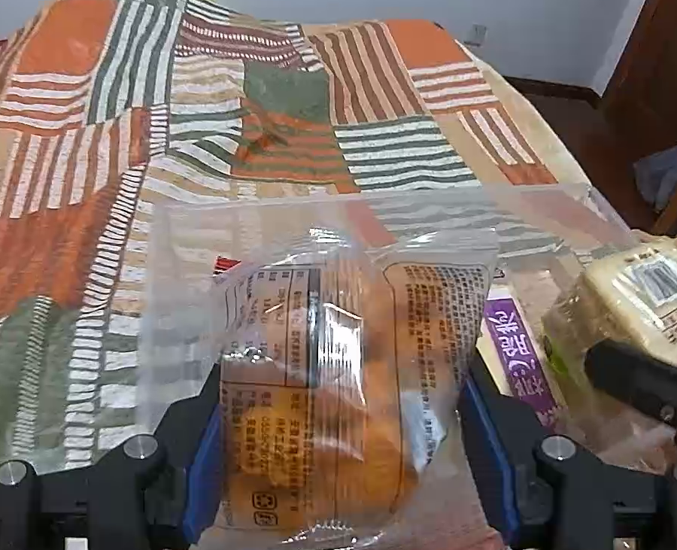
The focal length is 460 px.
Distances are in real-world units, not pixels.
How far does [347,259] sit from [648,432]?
0.14 meters

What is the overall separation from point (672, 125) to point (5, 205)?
222.4 centimetres

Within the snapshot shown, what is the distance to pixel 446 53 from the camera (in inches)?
23.31

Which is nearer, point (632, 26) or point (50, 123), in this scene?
point (50, 123)

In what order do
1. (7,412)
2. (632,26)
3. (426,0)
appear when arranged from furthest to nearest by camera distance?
(632,26)
(426,0)
(7,412)

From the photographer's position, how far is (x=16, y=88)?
416 mm

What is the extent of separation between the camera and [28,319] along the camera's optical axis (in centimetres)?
21.7

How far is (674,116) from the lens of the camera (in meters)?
1.54

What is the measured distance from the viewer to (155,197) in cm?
34.0

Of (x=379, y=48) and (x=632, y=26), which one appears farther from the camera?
(x=632, y=26)

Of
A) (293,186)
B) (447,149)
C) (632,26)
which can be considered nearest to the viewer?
(293,186)

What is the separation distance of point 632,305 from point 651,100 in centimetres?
215.6

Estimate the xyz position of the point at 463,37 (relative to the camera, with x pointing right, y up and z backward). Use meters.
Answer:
(0.495, 0.935, -1.617)

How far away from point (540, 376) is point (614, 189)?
1.68 metres

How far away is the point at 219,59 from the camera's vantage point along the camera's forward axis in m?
0.48

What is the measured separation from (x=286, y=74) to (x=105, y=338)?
39.1cm

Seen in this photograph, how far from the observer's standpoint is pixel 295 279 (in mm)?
100

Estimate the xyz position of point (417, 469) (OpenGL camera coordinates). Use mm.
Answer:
(16, -41, -91)

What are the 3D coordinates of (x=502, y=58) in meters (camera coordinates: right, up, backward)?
(0.701, 0.922, -1.740)

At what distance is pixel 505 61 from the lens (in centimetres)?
175.9

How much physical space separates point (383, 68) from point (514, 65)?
155.4cm

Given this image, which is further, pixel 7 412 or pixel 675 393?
pixel 7 412

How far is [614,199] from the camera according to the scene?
1.50m
